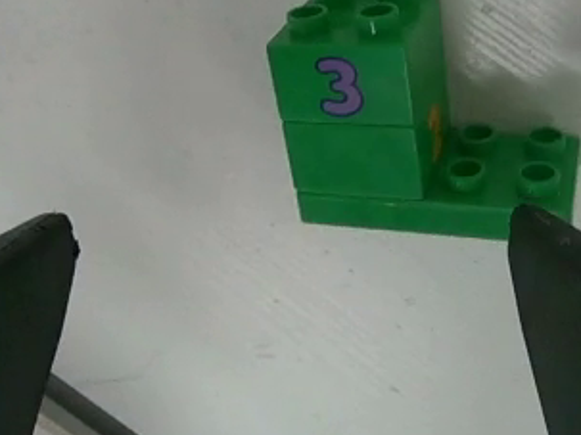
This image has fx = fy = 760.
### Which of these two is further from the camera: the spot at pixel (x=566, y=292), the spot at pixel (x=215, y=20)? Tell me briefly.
The spot at pixel (x=215, y=20), by depth.

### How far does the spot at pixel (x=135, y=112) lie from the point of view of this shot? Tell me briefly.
9.0 inches, roughly.

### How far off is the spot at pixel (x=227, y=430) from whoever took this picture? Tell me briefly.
Somewhere near 12.4 inches.

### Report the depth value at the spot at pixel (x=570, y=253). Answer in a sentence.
I'd say 4.5 inches.

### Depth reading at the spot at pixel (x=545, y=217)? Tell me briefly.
Depth: 5.2 inches.

